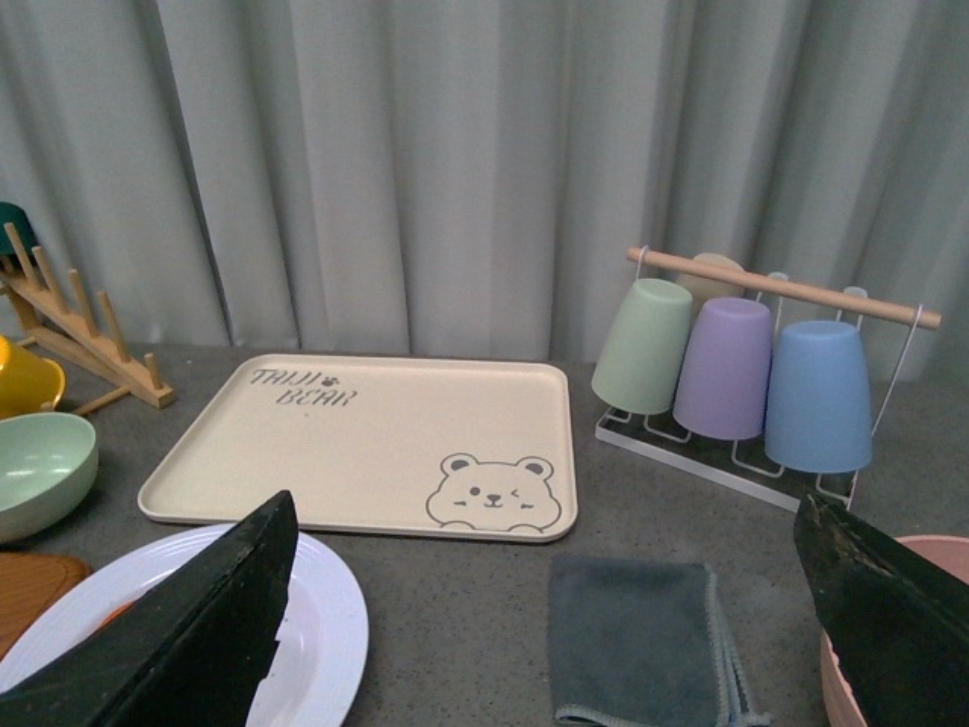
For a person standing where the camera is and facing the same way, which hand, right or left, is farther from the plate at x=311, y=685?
right
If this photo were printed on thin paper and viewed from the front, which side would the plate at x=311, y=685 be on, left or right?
left
